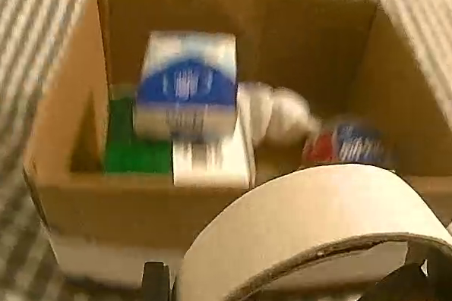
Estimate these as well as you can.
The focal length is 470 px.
* **depth at the tape roll:** 0.09m
* **width of the blue-and-white tissue pack:** 0.05m
* **est. distance the cardboard box seen at (330, 48) to the blue-and-white tissue pack seen at (186, 86):** 0.16m
* **the cardboard box distance from lens:** 0.33m
